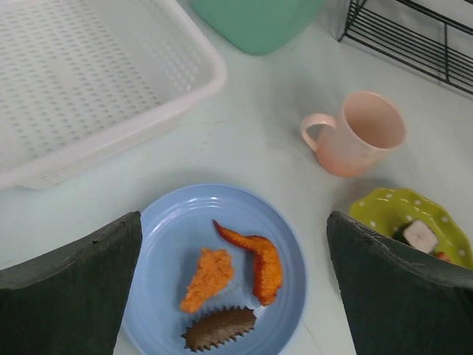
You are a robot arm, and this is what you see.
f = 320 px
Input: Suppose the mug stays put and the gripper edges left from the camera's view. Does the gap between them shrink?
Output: no
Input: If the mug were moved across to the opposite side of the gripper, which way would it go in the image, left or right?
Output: left
